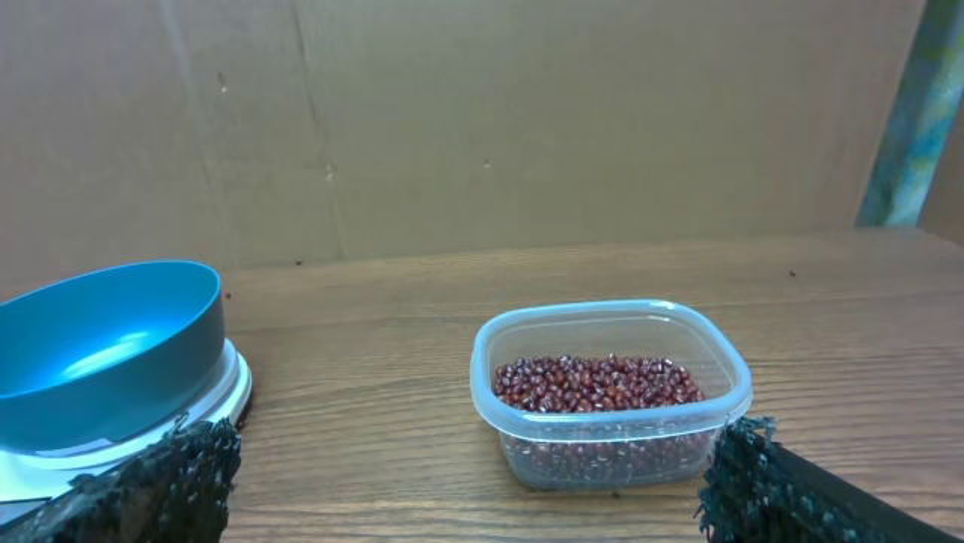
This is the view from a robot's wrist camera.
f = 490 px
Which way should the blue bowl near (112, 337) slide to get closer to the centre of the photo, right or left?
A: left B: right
B
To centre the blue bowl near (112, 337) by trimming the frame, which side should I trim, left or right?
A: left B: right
B
